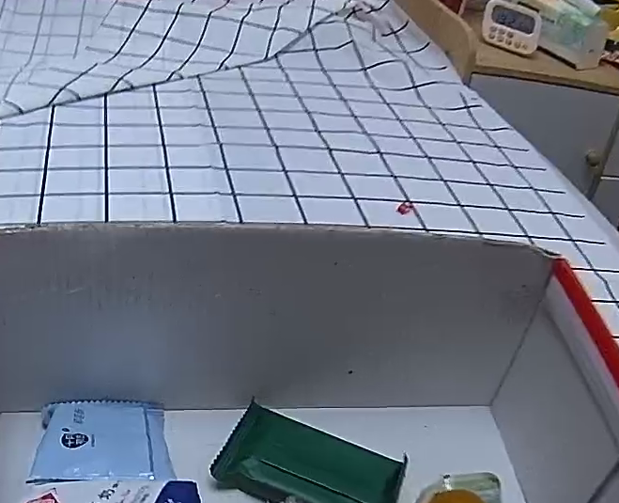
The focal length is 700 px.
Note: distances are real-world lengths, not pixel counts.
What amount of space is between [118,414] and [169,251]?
3.20 inches

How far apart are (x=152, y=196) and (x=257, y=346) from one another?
21.7cm

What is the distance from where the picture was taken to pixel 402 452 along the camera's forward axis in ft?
1.165

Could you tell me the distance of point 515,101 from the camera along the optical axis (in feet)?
2.881

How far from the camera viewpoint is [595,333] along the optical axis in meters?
0.303

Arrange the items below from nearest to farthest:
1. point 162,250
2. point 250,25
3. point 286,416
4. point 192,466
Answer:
point 162,250, point 192,466, point 286,416, point 250,25

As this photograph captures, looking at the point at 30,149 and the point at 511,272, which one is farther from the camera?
the point at 30,149

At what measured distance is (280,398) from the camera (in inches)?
14.00

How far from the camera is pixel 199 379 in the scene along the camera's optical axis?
33.7 centimetres

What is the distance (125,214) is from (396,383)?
0.232 m

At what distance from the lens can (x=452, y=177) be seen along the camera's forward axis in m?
0.620

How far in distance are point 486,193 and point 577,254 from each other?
9.6 cm

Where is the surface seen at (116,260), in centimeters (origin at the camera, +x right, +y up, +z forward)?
(-8.1, -0.3, 29.0)

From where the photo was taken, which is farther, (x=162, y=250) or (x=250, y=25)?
(x=250, y=25)

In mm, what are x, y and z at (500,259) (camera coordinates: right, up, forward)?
(93, -1, 333)

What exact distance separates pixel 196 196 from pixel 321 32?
1.238ft

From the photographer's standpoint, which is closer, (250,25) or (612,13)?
(250,25)

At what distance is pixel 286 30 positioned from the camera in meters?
0.796

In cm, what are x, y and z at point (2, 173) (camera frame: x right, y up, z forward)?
(-23.2, 6.7, 50.7)

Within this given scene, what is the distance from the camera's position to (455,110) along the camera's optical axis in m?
0.745

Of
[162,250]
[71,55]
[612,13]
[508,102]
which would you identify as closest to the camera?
[162,250]

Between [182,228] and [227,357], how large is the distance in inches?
2.95

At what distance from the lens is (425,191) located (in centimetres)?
58.7
